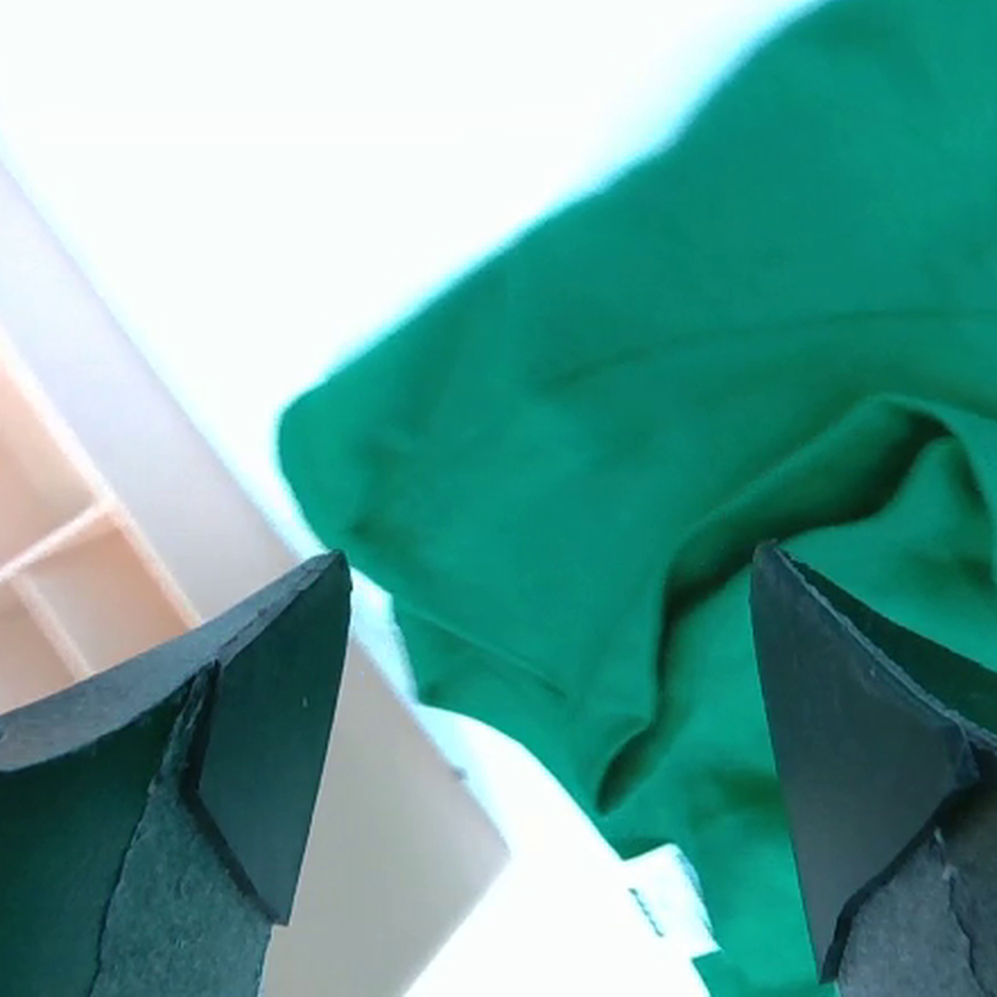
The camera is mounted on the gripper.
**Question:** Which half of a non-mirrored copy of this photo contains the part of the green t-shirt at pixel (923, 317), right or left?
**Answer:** right

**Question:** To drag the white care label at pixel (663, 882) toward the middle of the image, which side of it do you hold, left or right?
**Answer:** left

